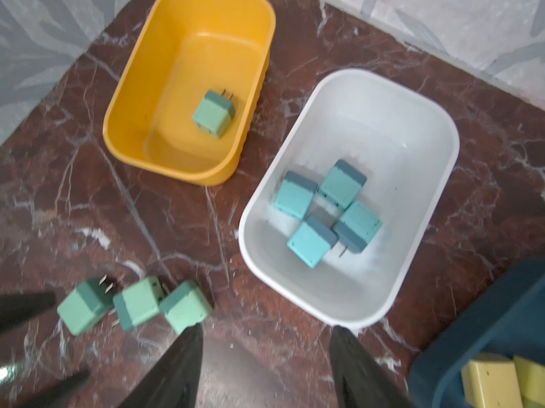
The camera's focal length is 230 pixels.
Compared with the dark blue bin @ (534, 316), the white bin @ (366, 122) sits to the left in the photo.
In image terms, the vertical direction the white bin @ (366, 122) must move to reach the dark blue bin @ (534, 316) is down.
